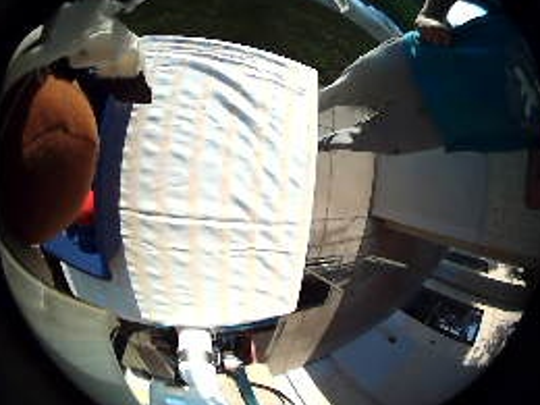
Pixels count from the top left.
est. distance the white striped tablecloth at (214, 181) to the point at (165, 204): 113 mm.
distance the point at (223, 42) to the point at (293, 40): 1335 mm.
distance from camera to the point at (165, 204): 278 mm.
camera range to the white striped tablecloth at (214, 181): 304 mm.
